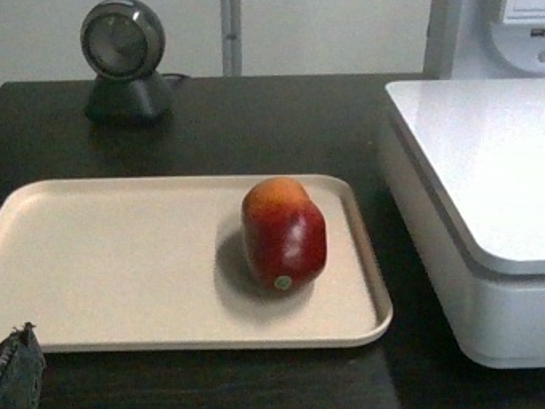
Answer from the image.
What depth does the camera see the spot at [263, 406] at, in centimetres? Answer: 37.2 centimeters
Which has the lower depth value, the spot at [220, 384] or the spot at [148, 23]? Answer: the spot at [220, 384]
Give me the direct distance from the spot at [156, 329] to the spot at [220, 384]. Report lengths in centimetres. Answer: 6.4 centimeters
From where the camera stands, is the spot at [420, 183] or the spot at [255, 156] closer? Answer: the spot at [420, 183]
In three-dimensional space, how far apart are the spot at [420, 183] and the spot at [263, 406], in centimetres? Answer: 19.2 centimeters
Report the depth value at the spot at [156, 329]. Report lengths in centimetres. Answer: 42.5 centimeters
